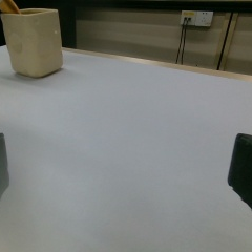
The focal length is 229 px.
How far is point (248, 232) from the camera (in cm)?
15.3
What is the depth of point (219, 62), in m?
1.34
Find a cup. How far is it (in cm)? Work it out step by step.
Position in the image: (33, 42)
Endpoints: (6, 47), (61, 38)
Apparent span = √((61 - 6)² + (47 - 38)²) = 56 px
Physical span ≈ 10.1 cm
Distance = focal length · physical span / apparent span = 229 · 10.1 / 56 = 41.3 cm
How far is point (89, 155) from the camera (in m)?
0.23
